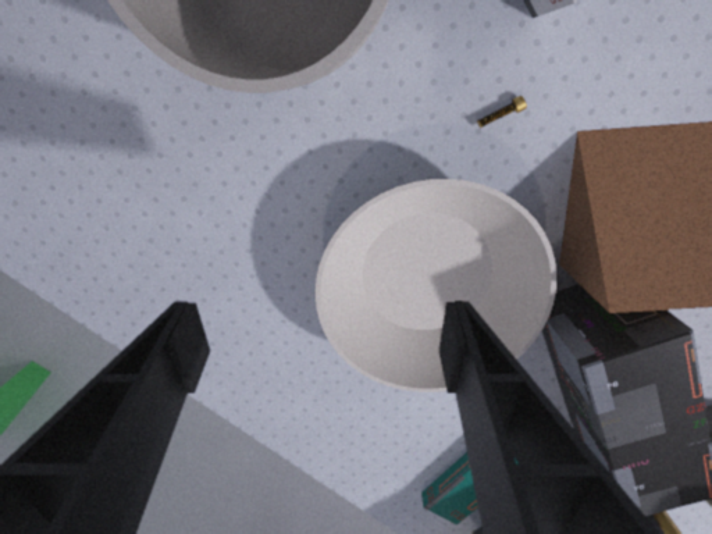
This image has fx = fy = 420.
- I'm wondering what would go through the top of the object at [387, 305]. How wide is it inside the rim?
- Approximately 10 cm.
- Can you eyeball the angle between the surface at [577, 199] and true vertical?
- Approximately 0 degrees.
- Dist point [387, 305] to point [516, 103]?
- Approximately 11 cm.
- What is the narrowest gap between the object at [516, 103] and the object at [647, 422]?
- Approximately 9 cm.
